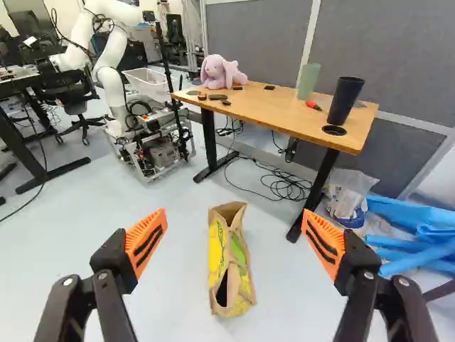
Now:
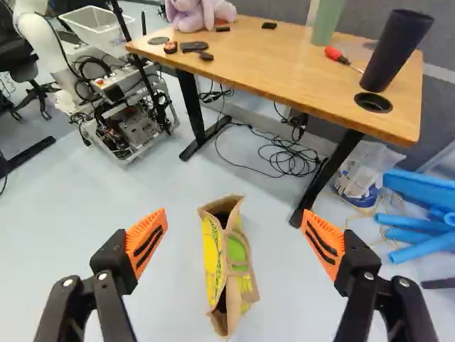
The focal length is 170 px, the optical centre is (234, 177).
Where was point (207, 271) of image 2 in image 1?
[210, 271]
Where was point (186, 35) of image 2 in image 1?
[212, 90]
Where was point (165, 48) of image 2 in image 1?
[198, 97]
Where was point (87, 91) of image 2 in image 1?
[132, 123]
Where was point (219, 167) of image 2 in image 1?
[226, 189]
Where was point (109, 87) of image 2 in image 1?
[151, 121]
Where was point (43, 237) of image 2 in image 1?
[66, 236]
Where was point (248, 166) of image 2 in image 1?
[252, 190]
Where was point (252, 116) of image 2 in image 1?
[257, 152]
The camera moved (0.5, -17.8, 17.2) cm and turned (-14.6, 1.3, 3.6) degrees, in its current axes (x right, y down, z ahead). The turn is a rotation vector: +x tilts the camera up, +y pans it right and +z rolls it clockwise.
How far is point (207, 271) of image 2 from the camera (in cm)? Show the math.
Same point in image 1: (210, 271)
Lens distortion: small
Corrected for the turn = (210, 271) rotated by (14.6, -1.3, -3.6) degrees = (213, 222)
Disparity in y = 222 - 271 = -49 px
Pixels from centre = 222 - 177 = 45 px
Depth = (focal length * move down - pixels from centre * move ahead) / disparity = (170 * (-17.8) - 45 * 17.2) / (-49) = (-3026 - 774) / (-49) = -3800 / (-49) = 77.6 cm
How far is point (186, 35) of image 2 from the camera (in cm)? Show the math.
Same point in image 1: (212, 90)
Lens distortion: small
Corrected for the turn = (212, 90) rotated by (14.6, -1.3, -3.6) degrees = (195, 27)
Disparity in x = 195 - 186 = 9 px, too small to triangulate
Estimated depth: about 72.4 cm
